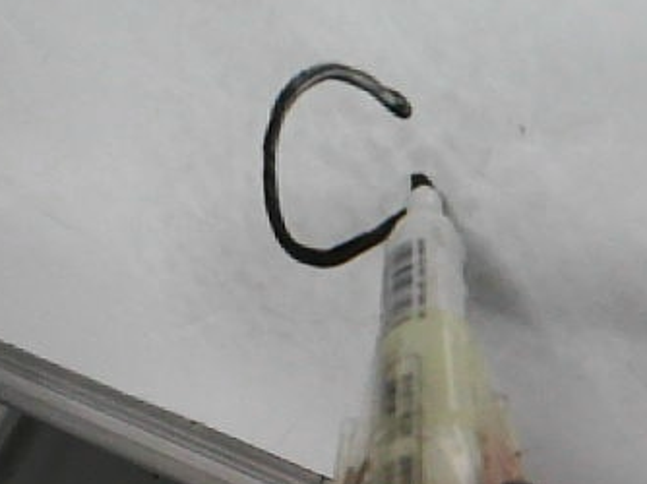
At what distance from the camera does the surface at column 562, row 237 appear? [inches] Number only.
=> 7.0
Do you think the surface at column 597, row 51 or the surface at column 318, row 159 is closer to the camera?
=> surface at column 597, row 51
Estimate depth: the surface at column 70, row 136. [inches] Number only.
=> 9.3
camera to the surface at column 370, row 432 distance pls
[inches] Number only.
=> 4.9
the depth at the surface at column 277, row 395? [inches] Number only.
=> 9.3
